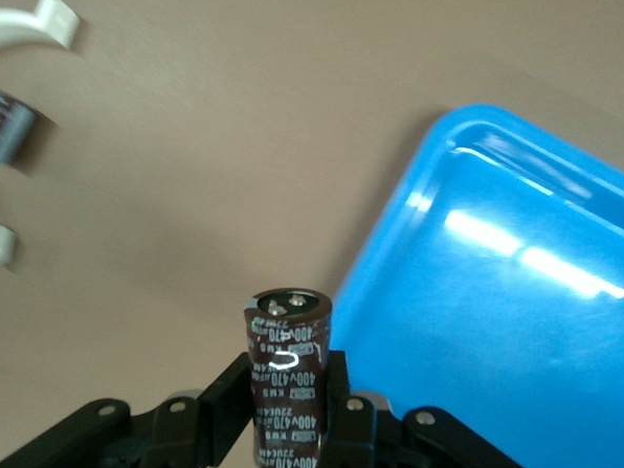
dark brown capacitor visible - Yes.
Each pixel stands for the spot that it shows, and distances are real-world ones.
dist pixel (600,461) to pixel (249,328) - 0.318 m.
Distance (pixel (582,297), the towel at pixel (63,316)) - Not in frame.
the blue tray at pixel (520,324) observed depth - 0.294 m.
